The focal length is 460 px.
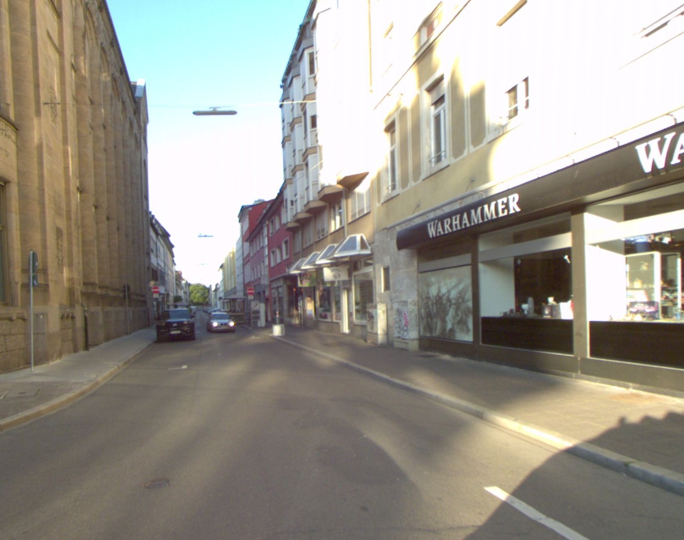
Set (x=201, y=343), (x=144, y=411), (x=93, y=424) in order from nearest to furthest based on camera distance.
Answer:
(x=93, y=424)
(x=144, y=411)
(x=201, y=343)

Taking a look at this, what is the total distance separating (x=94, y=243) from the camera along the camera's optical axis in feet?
67.5

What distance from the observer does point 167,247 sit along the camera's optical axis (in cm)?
7581

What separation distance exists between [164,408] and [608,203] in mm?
8079

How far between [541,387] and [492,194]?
12.4 ft

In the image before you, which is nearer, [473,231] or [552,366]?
[552,366]

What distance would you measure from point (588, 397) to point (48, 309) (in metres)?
14.1

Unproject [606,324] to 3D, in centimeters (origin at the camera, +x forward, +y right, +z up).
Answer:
(851, 447, -97)

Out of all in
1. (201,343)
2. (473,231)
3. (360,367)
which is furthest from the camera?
(201,343)

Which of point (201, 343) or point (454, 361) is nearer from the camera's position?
point (454, 361)

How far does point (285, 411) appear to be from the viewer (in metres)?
7.46

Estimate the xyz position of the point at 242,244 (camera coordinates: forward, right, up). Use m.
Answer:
(69.83, -15.37, 3.80)

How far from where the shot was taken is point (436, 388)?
9.26 metres

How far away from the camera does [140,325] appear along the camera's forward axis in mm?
33413

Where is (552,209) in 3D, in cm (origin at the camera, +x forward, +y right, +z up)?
(851, 351, 98)

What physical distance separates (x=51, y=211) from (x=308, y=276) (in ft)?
47.4

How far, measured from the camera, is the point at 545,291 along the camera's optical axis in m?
17.0

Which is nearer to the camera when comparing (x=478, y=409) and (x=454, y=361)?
(x=478, y=409)

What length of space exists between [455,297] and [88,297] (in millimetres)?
16210

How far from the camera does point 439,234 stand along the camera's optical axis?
12121 millimetres

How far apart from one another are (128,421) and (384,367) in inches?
272

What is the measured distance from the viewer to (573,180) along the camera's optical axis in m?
8.07

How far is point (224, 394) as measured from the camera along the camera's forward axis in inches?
353
